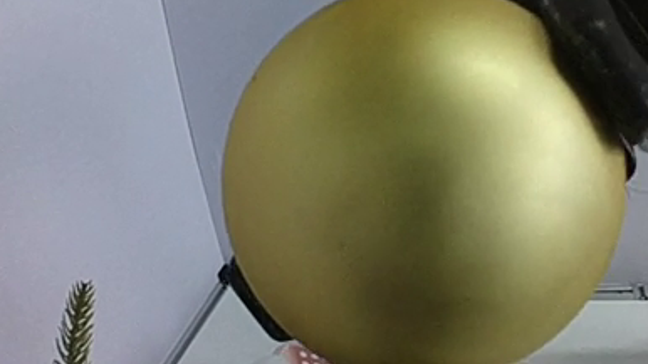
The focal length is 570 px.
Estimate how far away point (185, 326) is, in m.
0.800
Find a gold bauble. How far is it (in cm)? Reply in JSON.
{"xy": [425, 185], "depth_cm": 5.7}
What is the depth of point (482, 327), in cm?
6.0
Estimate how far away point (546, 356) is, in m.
0.685
